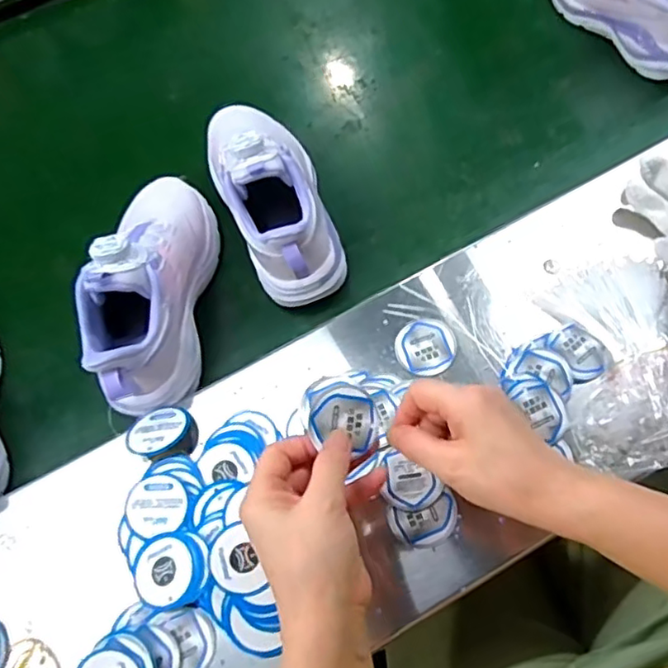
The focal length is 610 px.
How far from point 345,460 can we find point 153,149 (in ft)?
1.424

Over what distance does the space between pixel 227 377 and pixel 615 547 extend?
32.5 cm

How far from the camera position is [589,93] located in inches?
23.78

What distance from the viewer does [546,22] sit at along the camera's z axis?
654 mm

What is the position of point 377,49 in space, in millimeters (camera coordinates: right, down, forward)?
(51, -310, 679)

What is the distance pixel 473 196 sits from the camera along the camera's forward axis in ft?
1.872

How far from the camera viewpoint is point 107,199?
0.636 metres

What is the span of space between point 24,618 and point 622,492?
16.28 inches

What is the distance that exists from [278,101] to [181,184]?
158 millimetres

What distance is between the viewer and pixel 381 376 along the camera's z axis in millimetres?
484

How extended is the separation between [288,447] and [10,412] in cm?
29.4

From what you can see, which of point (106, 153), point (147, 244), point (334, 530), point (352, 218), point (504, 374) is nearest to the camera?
point (334, 530)

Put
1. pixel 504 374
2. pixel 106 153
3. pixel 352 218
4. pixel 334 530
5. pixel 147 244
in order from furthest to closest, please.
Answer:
1. pixel 106 153
2. pixel 352 218
3. pixel 147 244
4. pixel 504 374
5. pixel 334 530

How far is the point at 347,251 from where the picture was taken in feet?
1.853

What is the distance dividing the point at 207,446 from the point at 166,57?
46.2 centimetres

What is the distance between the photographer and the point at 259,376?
510 millimetres

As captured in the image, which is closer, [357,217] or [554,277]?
[554,277]

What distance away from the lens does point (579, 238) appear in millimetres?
512

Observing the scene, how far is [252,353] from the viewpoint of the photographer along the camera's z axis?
0.548 metres

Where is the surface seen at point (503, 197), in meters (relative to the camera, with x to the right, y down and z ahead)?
(0.160, -0.127, 0.564)

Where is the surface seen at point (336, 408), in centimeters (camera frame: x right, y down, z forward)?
(0.3, 4.8, 39.3)

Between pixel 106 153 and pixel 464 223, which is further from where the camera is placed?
pixel 106 153

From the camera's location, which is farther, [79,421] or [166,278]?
[79,421]
